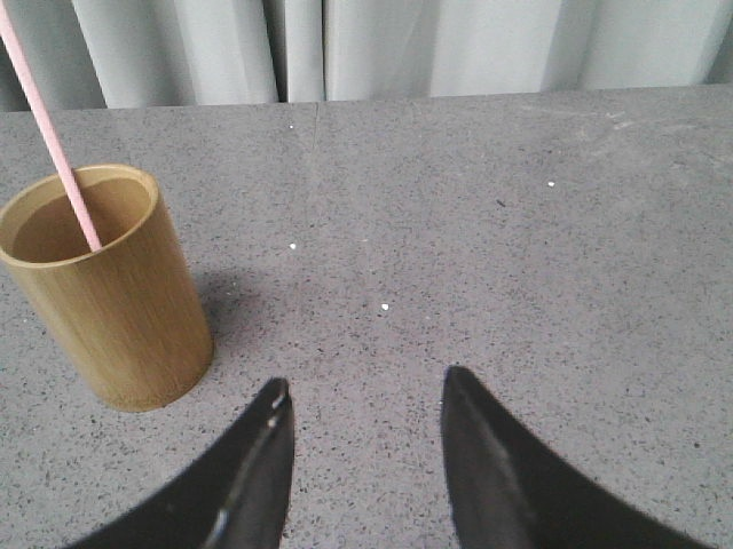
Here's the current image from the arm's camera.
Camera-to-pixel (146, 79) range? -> About 61.7 centimetres.
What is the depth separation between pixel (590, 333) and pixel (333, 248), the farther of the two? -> About 6.9 centimetres.
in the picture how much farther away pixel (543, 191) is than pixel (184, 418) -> About 15.0 centimetres.
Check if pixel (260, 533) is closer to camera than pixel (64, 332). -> Yes.
